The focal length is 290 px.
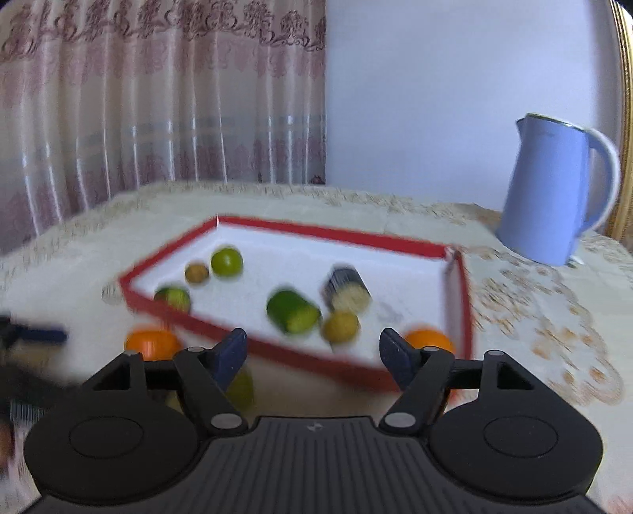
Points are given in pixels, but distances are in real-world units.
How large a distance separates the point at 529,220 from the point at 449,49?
83.4cm

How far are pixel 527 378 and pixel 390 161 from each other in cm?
120.2

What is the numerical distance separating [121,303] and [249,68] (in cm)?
102.4

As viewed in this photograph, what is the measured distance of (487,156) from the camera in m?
0.881

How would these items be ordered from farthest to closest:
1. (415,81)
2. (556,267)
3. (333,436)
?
(415,81) > (556,267) > (333,436)

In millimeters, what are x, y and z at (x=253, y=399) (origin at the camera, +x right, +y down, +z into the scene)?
(-41, 91, 181)

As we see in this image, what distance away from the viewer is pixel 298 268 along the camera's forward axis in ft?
1.100

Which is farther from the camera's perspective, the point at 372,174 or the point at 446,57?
the point at 372,174

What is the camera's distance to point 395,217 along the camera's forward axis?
1.663 ft

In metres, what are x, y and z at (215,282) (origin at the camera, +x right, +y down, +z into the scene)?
(-0.109, 0.019, 0.310)

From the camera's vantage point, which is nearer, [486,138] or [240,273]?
[240,273]

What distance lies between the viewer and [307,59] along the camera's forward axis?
1.119m

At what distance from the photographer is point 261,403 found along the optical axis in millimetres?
184

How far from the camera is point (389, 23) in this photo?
86.9 cm

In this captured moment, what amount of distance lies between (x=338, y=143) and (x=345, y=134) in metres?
0.063

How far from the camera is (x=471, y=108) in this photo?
84.2 cm

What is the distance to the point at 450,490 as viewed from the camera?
0.114ft
